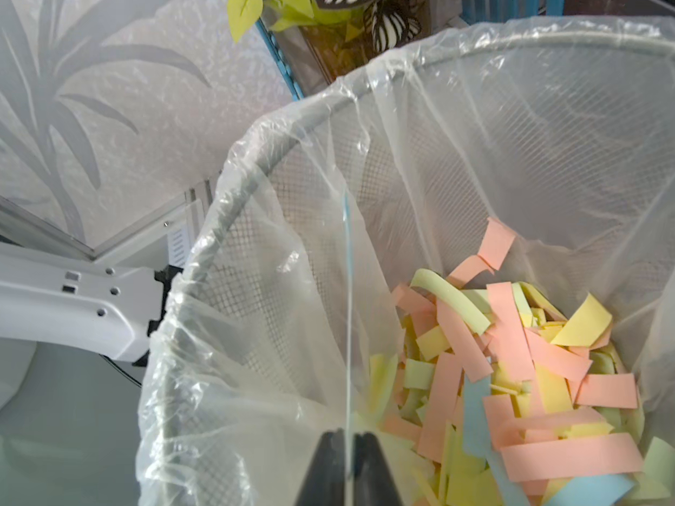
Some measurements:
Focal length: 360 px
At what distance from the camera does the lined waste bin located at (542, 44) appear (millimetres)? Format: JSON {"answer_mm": 152}
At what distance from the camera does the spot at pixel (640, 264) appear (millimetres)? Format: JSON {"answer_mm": 192}
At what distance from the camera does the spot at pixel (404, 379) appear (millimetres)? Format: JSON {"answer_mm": 284}
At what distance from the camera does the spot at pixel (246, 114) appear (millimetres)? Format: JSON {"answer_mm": 570}
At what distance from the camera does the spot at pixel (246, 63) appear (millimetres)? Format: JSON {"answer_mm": 515}
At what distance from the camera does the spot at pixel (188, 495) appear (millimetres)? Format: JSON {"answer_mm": 122}
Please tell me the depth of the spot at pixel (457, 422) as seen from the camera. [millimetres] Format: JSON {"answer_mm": 272}
